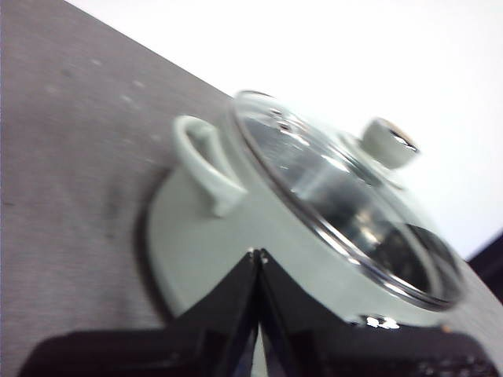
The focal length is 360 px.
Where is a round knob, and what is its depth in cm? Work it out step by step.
Pixel: (385, 141)
Endpoints: (367, 127), (408, 161)
Size in pixels = √((408 − 367)² + (161 − 127)²) = 53 px
Real size ≈ 4.0 cm
Distance from the camera = focal length × real size ÷ size in pixels = 360 × 4.0 ÷ 53 = 27.2 cm
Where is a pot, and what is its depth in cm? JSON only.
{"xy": [261, 180], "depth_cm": 20.3}
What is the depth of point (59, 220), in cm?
26.6
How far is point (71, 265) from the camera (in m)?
0.24
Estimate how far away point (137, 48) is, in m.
0.65
